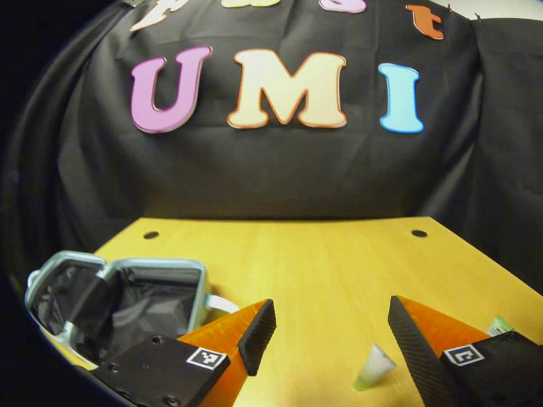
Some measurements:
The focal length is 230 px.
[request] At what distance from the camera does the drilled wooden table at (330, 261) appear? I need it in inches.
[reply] 19.2
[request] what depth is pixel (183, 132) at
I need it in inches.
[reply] 24.3
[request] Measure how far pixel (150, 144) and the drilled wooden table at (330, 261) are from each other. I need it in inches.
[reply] 26.2
